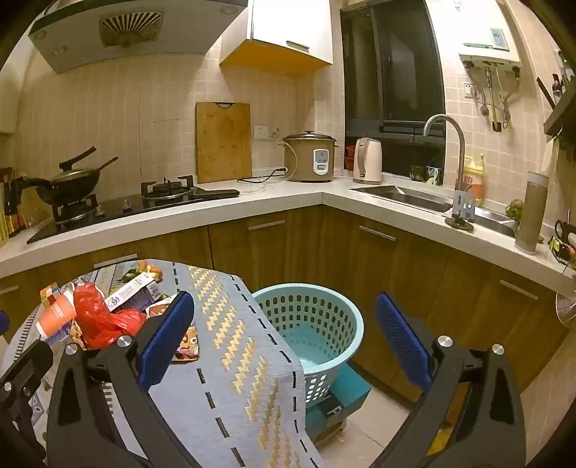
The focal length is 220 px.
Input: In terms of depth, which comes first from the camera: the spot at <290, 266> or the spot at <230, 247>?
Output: spot at <230, 247>
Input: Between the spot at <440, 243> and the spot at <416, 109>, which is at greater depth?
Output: spot at <416, 109>
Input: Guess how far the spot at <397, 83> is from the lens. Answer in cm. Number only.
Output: 99.2
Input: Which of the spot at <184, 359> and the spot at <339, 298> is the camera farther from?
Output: spot at <339, 298>
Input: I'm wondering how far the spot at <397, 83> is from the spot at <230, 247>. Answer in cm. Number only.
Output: 131.7
